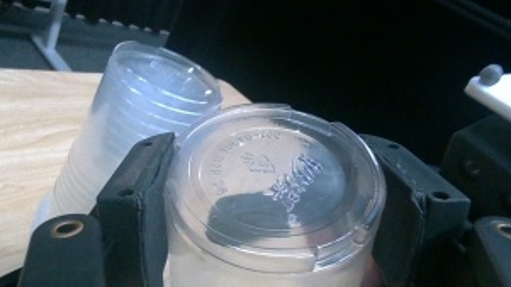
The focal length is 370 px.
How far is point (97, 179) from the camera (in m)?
0.155
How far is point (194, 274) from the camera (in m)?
0.084
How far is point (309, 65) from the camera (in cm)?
130.2
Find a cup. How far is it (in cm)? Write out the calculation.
Location: (277, 185)
Edge pixels: (168, 228), (373, 231)
Span in the image = √((373 − 168)² + (231 − 228)²) = 205 px
Physical span ≈ 4.5 cm
Distance from the camera = focal length × physical span ÷ span in the image = 370 × 4.5 ÷ 205 = 8.1 cm
